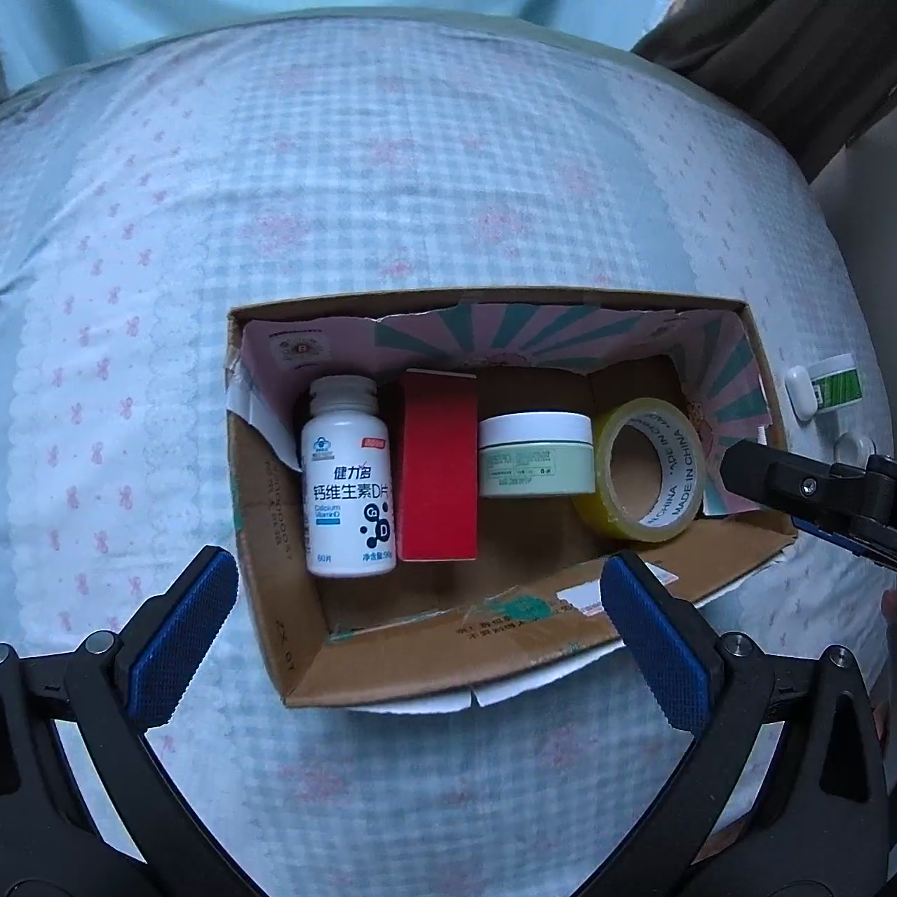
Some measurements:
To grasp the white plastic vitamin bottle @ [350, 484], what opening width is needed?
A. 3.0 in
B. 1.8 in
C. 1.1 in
B
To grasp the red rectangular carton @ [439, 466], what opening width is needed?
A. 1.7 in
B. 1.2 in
A
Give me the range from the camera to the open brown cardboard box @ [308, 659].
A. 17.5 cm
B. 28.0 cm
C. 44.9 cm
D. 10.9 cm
A
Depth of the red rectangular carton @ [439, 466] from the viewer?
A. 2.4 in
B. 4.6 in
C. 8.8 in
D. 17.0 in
C
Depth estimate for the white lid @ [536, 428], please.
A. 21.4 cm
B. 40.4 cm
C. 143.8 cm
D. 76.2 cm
A
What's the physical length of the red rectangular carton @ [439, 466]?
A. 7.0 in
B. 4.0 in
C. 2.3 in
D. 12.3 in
B
